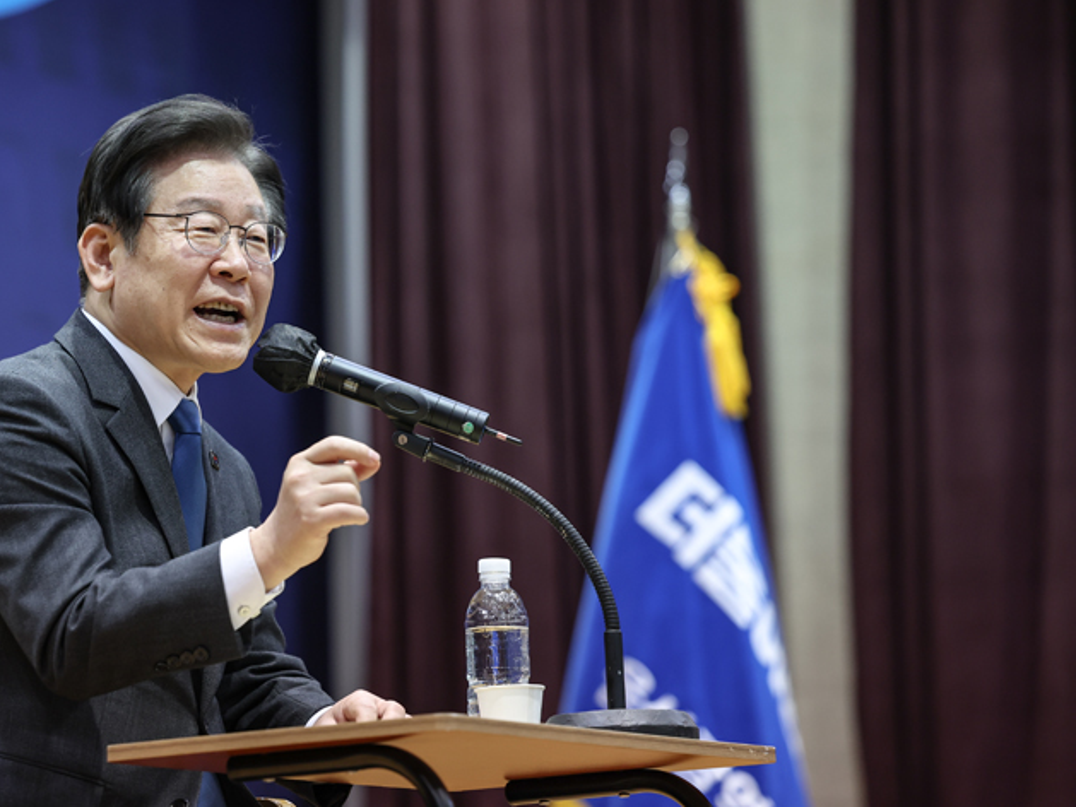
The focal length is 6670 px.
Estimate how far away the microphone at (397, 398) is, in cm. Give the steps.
Edge pixels: (266, 331), (519, 444)
Real size across the line of sight ≈ 26.1 cm
Size in pixels = √((519 − 266)² + (444 − 331)²) = 277 px
Distance = focal length × real size / size in pixels = 6670 × 26.1 / 277 = 628.5 cm
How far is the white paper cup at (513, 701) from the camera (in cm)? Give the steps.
Edge pixels: (474, 690), (542, 696)
Real size across the line of sight ≈ 6.4 cm
Size in pixels = √((542 − 474)² + (696 − 690)²) = 68 px
Distance = focal length × real size / size in pixels = 6670 × 6.4 / 68 = 627.8 cm
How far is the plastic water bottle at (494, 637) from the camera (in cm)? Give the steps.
Edge pixels: (504, 558), (469, 714)
Real size across the line of sight ≈ 16.5 cm
Size in pixels = √((504 − 469)² + (714 − 558)²) = 160 px
Distance = focal length × real size / size in pixels = 6670 × 16.5 / 160 = 687.8 cm
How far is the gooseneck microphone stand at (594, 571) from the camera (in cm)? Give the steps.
Edge pixels: (397, 425), (694, 737)
Real size across the line of sight ≈ 40.6 cm
Size in pixels = √((694 − 397)² + (737 − 425)²) = 431 px
Distance = focal length × real size / size in pixels = 6670 × 40.6 / 431 = 628.3 cm
